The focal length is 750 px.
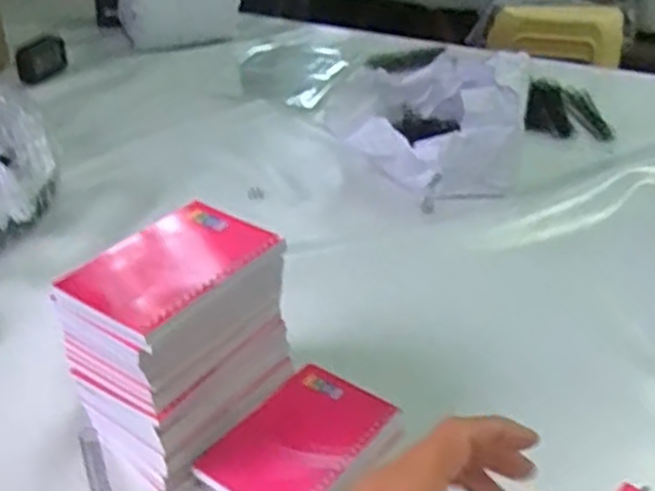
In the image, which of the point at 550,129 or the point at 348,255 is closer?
the point at 348,255

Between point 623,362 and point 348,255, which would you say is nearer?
point 623,362

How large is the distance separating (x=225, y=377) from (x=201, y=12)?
2.848 feet

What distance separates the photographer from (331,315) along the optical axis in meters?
0.666

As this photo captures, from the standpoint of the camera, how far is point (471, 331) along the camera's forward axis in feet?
2.186

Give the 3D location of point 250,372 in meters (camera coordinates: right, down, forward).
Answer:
(-0.054, 0.088, 0.513)

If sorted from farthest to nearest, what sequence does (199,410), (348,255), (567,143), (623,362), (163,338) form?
1. (567,143)
2. (348,255)
3. (623,362)
4. (199,410)
5. (163,338)

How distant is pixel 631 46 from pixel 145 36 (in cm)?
157.5

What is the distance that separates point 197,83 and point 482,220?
50.5cm

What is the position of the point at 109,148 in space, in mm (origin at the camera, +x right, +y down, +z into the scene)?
(-271, -121, 910)

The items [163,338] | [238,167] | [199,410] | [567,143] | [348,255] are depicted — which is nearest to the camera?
[163,338]

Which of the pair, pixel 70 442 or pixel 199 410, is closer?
pixel 199 410

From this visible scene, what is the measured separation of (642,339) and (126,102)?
730 millimetres

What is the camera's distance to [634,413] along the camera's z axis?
0.589 metres

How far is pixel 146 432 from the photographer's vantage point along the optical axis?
0.456 m

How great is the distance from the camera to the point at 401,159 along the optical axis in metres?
0.834

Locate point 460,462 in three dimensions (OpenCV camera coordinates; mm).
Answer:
(58, 95, 331)

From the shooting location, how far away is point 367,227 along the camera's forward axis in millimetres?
790

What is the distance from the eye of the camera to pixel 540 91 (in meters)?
1.059

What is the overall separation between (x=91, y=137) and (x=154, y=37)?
1.142 feet

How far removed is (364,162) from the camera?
0.928 meters

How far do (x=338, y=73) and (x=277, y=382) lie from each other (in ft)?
2.250

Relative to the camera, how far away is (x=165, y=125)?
0.979 metres
